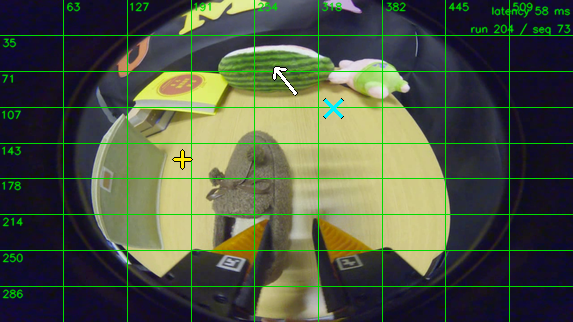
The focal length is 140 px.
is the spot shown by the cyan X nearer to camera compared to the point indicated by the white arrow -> no
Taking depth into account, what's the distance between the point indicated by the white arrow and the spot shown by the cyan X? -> 15.8 cm
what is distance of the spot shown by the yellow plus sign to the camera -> 23.8 cm
